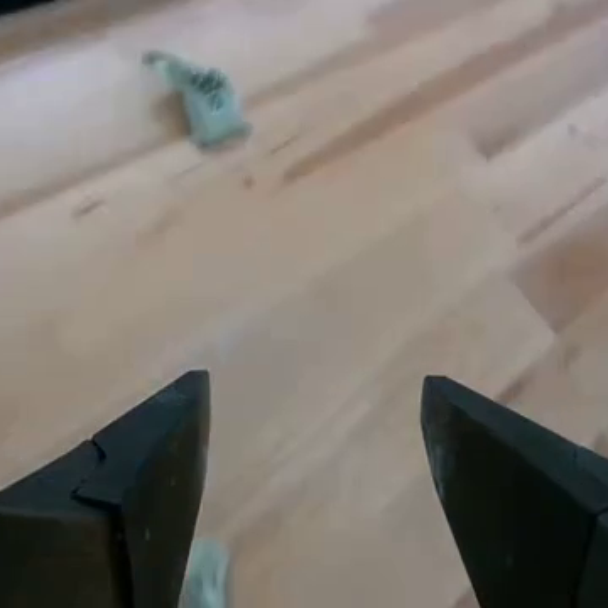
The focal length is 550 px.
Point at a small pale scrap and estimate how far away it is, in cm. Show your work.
Pixel: (220, 125)
Opposite edges: (178, 57), (228, 140)
Span in the image = √((228 - 178)² + (140 - 57)²) = 97 px
True span ≈ 4.6 cm
Depth = focal length × true span / span in the image = 550 × 4.6 / 97 = 26.1 cm
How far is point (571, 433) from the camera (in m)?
0.25
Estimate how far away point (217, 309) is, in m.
0.23
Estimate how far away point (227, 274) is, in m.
0.24
